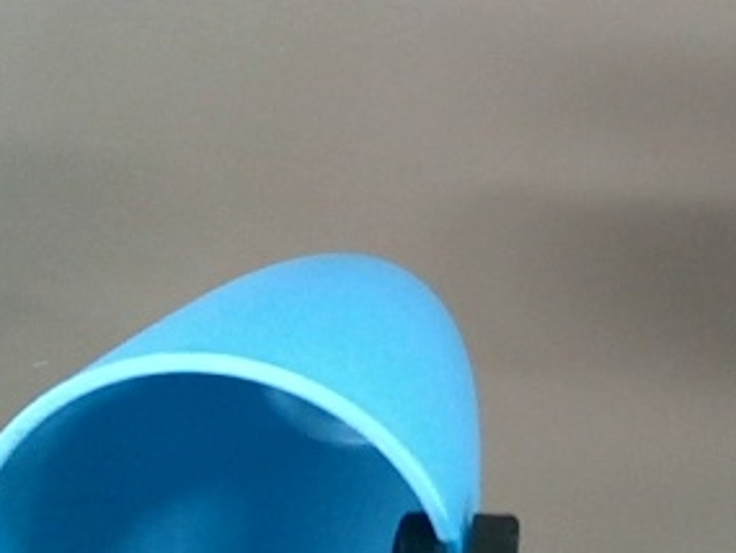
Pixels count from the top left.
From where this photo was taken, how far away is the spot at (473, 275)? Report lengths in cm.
Approx. 46 cm
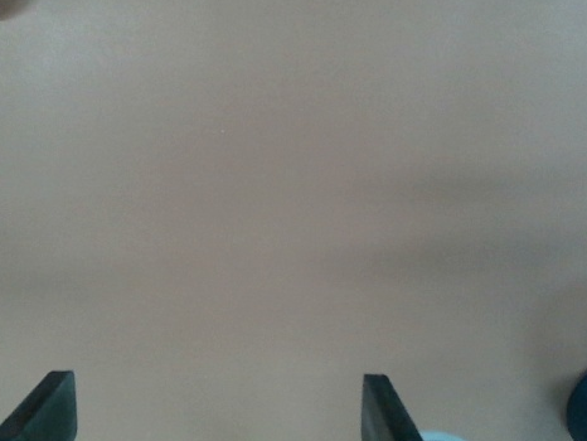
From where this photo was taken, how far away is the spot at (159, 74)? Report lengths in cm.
Approx. 52 cm
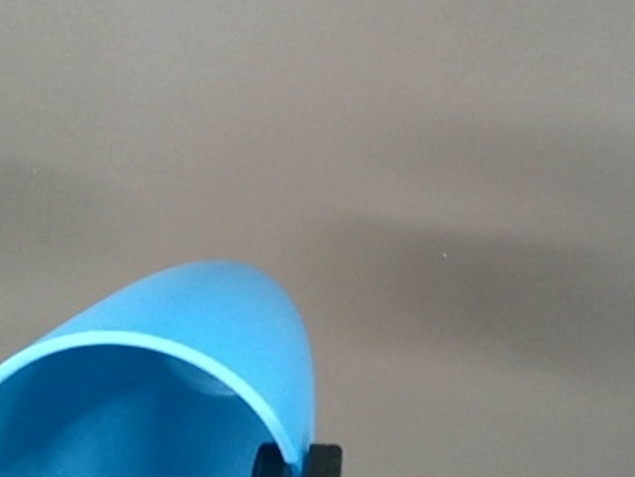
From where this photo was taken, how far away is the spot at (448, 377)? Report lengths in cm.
Approx. 47 cm
